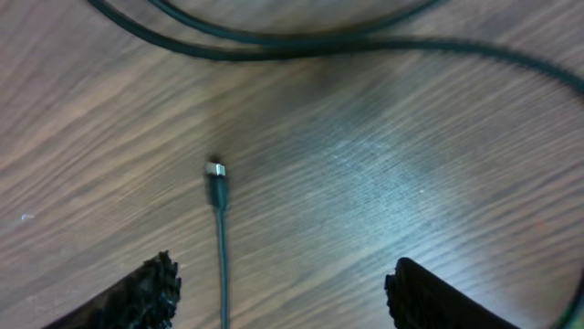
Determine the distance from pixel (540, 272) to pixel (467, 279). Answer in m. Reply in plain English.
Taking depth into account, pixel (540, 272) and pixel (467, 279) are 0.044 m apart.
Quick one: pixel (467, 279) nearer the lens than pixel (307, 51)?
no
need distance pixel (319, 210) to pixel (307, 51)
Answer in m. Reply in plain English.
The vector from pixel (319, 210) to pixel (307, 51) has a length of 0.088 m.
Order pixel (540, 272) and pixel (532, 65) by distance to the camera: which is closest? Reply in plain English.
In this photo, of pixel (540, 272) and pixel (532, 65), the one closer to the camera is pixel (532, 65).
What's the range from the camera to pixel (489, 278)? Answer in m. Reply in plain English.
The scene depth at pixel (489, 278) is 0.191 m.
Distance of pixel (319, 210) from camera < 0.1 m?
no
